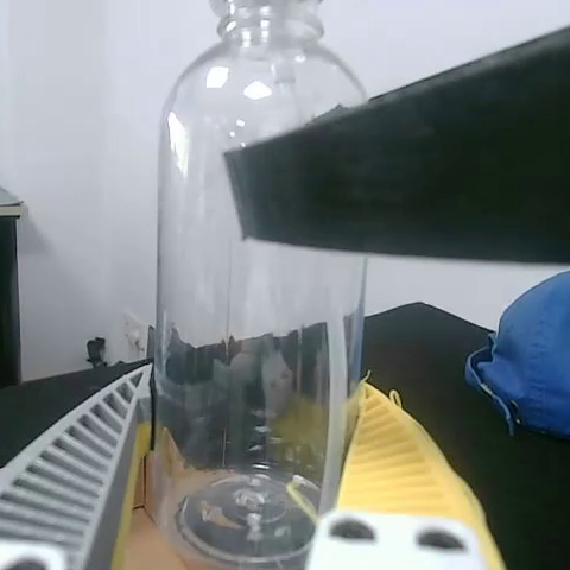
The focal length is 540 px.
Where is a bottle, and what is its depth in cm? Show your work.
Location: (260, 320)
Edge pixels: (159, 281), (363, 286)
Span in the image = sqrt((363 - 159)**2 + (286 - 281)**2) = 204 px
Physical span ~ 4.1 cm
Depth = focal length * physical span / span in the image = 540 * 4.1 / 204 = 10.9 cm
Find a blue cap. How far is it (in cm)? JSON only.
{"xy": [545, 368], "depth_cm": 50.3}
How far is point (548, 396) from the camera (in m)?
0.498
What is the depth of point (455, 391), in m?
0.583
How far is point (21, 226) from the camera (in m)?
1.876
